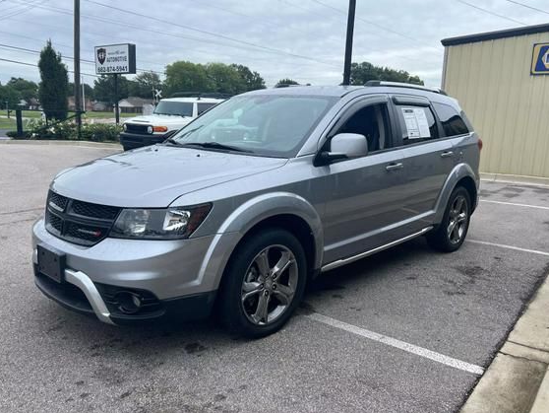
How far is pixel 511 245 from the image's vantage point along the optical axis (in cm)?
631

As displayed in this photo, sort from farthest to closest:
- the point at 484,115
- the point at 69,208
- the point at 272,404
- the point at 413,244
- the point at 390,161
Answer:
the point at 484,115
the point at 413,244
the point at 390,161
the point at 69,208
the point at 272,404

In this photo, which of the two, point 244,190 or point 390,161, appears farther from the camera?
point 390,161

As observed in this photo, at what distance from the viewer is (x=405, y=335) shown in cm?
372

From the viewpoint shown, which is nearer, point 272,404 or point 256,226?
point 272,404

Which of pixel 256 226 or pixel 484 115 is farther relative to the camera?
pixel 484 115

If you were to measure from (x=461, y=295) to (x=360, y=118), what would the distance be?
1799 mm

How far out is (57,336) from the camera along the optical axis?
11.6 feet

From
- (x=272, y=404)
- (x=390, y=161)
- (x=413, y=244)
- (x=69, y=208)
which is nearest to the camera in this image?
(x=272, y=404)

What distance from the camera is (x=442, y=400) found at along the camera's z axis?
292cm

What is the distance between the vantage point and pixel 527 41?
1239 cm

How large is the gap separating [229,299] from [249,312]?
32 centimetres

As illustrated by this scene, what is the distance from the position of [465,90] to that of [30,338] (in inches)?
497

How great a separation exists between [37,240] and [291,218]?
179cm

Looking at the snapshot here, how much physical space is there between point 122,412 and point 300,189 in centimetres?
187

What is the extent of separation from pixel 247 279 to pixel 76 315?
142 centimetres

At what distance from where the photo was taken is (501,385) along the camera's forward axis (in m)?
3.08

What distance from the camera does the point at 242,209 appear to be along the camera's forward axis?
3306 millimetres

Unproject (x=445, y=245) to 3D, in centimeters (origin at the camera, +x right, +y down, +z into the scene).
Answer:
(190, 44, 577)

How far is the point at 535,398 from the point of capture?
288 cm

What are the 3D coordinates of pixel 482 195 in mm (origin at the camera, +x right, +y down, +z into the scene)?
(4116, -214, 10255)

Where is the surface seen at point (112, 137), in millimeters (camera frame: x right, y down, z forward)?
(-6389, -2718, 20072)

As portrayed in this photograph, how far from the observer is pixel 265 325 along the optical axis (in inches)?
141
